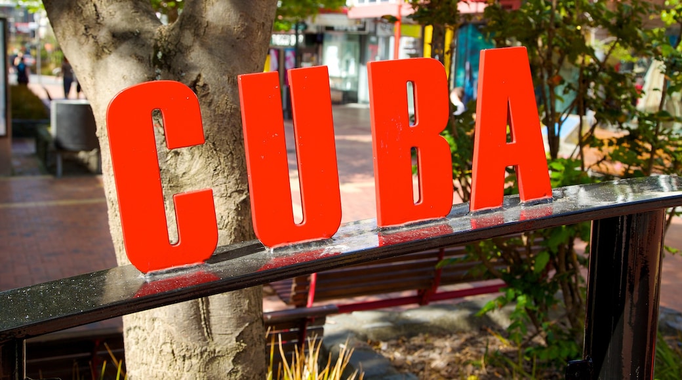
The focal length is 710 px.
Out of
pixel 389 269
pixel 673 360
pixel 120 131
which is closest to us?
pixel 120 131

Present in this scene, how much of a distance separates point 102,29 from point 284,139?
47.2 inches

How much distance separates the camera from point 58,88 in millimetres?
33812

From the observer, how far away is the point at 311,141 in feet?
7.09

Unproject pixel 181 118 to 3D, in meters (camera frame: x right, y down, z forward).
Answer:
(-0.44, -0.20, 1.98)

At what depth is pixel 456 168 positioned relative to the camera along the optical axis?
180 inches

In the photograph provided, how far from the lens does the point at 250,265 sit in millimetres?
1946

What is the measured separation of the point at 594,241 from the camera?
2564mm

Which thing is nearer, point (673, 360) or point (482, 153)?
point (482, 153)

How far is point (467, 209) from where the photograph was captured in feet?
8.17

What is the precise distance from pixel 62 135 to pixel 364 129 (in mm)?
9522

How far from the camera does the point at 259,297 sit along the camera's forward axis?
3135mm

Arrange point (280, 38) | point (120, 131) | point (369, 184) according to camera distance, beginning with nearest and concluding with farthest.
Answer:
point (120, 131) → point (369, 184) → point (280, 38)

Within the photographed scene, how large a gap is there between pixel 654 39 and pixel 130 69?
10.8 ft

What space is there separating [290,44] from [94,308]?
20753 mm

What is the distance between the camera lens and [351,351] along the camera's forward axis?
14.5ft

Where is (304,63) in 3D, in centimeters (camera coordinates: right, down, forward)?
(-134, -466, 2617)

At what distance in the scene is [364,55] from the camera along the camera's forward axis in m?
27.7

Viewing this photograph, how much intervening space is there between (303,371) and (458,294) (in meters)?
2.66

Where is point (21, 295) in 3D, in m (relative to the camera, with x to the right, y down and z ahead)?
(-0.78, 0.26, 1.74)

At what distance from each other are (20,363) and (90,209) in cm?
896

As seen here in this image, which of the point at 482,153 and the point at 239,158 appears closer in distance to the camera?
the point at 482,153

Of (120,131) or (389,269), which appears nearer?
(120,131)
